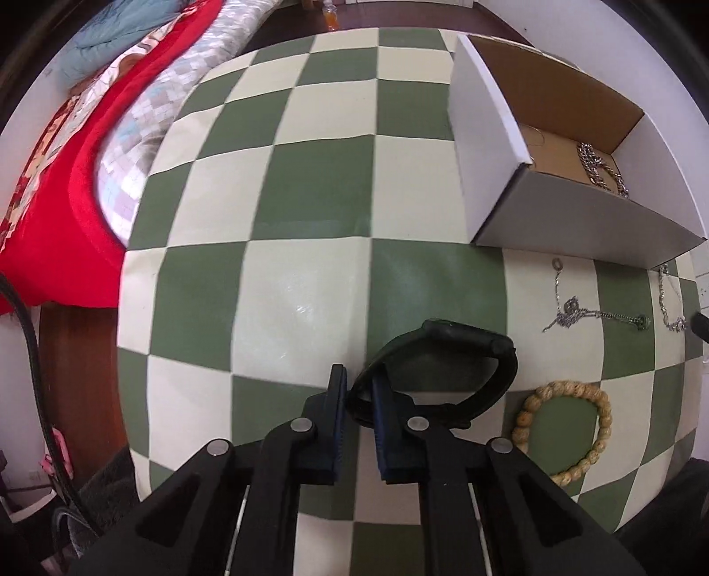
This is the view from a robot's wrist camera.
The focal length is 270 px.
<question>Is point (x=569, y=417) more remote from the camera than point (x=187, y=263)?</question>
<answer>No</answer>
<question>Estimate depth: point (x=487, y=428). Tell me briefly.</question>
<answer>About 12.1cm from the camera.</answer>
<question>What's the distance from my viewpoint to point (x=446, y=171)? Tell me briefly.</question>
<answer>15.3cm, roughly.</answer>
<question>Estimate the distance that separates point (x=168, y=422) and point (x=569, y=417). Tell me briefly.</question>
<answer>Looks like 25.7cm.</answer>
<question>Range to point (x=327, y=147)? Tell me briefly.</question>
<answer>About 16.7cm from the camera.</answer>
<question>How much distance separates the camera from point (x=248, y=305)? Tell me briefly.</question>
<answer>That's 14.9cm.</answer>
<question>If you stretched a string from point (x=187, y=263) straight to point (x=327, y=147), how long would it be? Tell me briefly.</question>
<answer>12.6cm</answer>
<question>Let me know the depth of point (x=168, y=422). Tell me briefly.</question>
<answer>Around 13.9cm.</answer>
